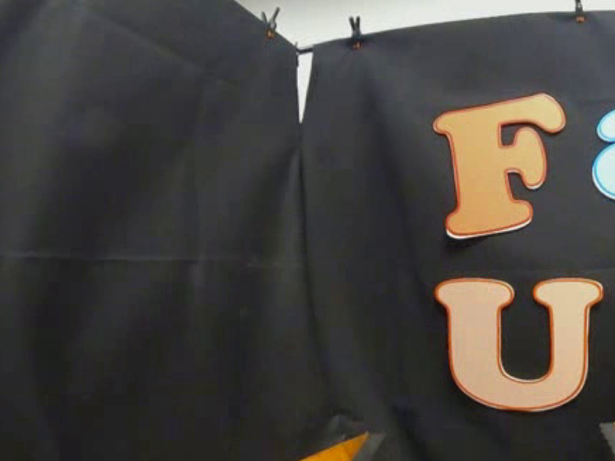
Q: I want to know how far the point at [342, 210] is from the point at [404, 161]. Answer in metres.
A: roughly 0.190 metres
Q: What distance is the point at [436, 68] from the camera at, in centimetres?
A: roughly 100.1 centimetres
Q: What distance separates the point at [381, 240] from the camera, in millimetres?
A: roughly 1002 millimetres
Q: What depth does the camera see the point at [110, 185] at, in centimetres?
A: roughly 64.3 centimetres
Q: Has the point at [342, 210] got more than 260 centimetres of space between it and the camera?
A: nope
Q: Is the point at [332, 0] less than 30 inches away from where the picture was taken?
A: nope
